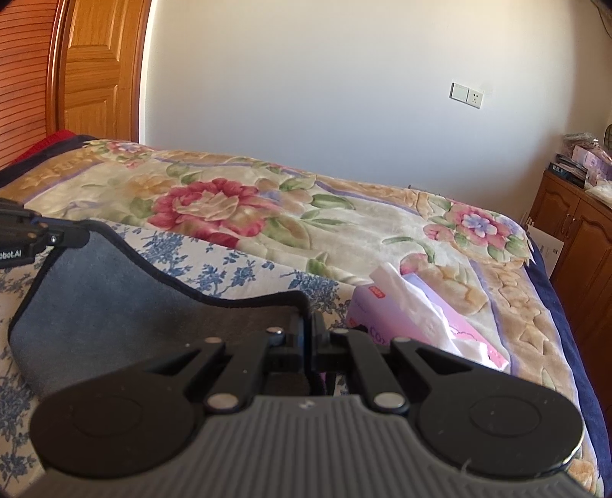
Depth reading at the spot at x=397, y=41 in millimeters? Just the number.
1052
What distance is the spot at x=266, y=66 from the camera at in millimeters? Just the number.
1264
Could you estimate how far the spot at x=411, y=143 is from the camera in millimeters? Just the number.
1295
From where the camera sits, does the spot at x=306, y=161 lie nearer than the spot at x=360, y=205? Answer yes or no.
no
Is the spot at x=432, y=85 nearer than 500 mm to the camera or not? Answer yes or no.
no
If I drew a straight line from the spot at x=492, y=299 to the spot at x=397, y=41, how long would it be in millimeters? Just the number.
1283
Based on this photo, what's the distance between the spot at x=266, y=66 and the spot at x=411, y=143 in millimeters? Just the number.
866
